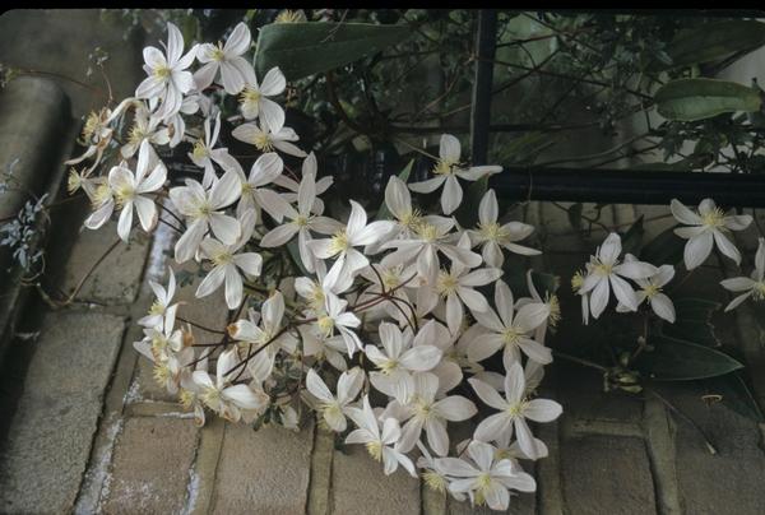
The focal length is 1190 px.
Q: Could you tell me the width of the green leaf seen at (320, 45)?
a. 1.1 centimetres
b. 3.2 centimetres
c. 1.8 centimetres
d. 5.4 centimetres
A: b
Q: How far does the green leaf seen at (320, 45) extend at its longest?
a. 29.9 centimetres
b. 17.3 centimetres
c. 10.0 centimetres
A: c
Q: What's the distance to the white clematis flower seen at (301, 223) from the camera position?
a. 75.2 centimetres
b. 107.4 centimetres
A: a
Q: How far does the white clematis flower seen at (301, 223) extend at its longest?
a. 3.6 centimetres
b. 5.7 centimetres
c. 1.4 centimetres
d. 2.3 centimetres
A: b
